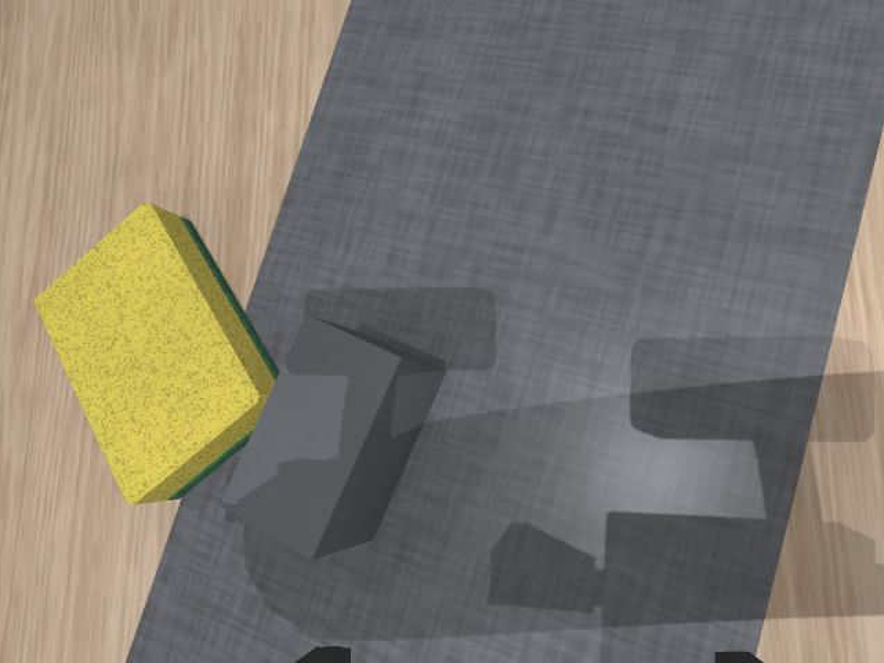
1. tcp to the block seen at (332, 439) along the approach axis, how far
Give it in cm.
10.3 cm
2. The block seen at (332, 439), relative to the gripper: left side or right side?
Left
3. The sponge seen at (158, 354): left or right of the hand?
Left
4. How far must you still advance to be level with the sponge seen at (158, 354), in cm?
14.7 cm
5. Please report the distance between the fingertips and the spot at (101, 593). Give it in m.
0.263 m
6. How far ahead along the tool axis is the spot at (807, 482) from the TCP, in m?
0.104 m
